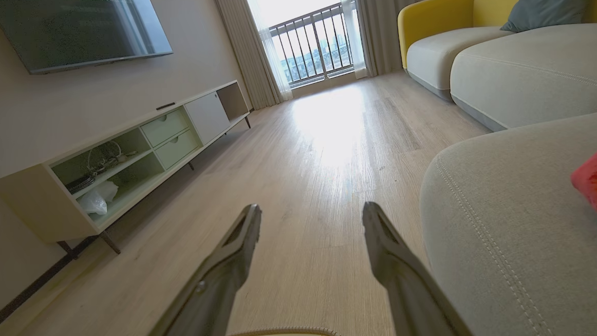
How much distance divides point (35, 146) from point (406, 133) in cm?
184.3

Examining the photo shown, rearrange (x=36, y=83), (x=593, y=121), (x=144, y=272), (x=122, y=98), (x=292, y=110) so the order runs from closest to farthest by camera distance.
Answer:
1. (x=593, y=121)
2. (x=144, y=272)
3. (x=36, y=83)
4. (x=122, y=98)
5. (x=292, y=110)

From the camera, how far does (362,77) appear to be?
3.26 m

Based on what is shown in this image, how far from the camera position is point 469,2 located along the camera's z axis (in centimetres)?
198.8

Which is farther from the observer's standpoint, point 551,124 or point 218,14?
point 218,14

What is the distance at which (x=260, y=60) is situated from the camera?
3.25 m

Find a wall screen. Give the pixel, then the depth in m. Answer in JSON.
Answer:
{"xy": [78, 20], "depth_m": 1.394}

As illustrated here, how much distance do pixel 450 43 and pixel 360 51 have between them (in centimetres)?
185.0

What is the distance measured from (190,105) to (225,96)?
53.4cm

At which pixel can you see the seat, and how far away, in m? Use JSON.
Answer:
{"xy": [521, 216], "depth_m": 0.256}

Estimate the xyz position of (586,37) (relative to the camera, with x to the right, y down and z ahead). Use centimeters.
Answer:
(89.2, -40.5, 70.4)

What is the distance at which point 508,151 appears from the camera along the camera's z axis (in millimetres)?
355

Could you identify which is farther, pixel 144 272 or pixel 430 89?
pixel 430 89

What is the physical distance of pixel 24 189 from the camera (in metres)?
1.05

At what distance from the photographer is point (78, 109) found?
141.1cm

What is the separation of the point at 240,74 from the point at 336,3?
1.46 meters

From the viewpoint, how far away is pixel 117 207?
1.25 metres

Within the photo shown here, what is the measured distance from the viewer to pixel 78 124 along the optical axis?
140.2 cm

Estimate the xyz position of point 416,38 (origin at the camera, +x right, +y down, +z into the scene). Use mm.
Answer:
(1076, -1177, 2255)
